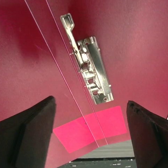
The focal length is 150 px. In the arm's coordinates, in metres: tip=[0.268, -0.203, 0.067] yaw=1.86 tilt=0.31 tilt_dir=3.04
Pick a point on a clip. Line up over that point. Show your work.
Clip: pixel (91, 70)
Where the gripper would land: (86, 74)
Offset right in the image ≈ 0.007 m
Offset up in the image ≈ 0.006 m
Image right, in the arm's axes = (cos(yaw), sin(yaw)) = (cos(1.86), sin(1.86)) = (-0.285, 0.958)
Image up, in the arm's axes = (-sin(yaw), cos(yaw)) = (-0.958, -0.285)
Move = offset right * image right + offset up * image up = 0.007 * (-0.285, 0.958) + 0.006 * (-0.958, -0.285) = (-0.008, 0.005) m
Goal = tip + move = (0.268, -0.203) + (-0.008, 0.005) = (0.260, -0.198) m
Length of the move = sqrt((-0.008)^2 + 0.005^2) = 0.009 m
Lined up already (within 0.02 m)? 0.009 < 0.02, so yes
